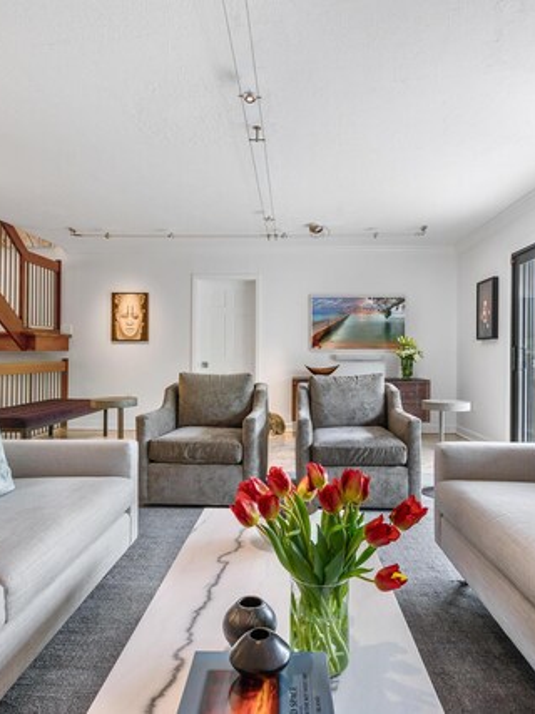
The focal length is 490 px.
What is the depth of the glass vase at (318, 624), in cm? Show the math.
Opposite edges: (334, 585), (334, 680)
Actual span: about 20.1 cm
Span in pixels = 680 - 585 = 95 px
Distance from the camera = focal length * actual span / span in pixels = 490 * 20.1 / 95 = 103.7 cm
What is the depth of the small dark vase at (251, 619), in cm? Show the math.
Opposite edges: (222, 629), (274, 610)
Actual span: about 11.3 cm
Span in pixels = sqrt((274 - 222)^2 + (629 - 610)^2) = 55 px
Distance from the camera = focal length * actual span / span in pixels = 490 * 11.3 / 55 = 100.7 cm
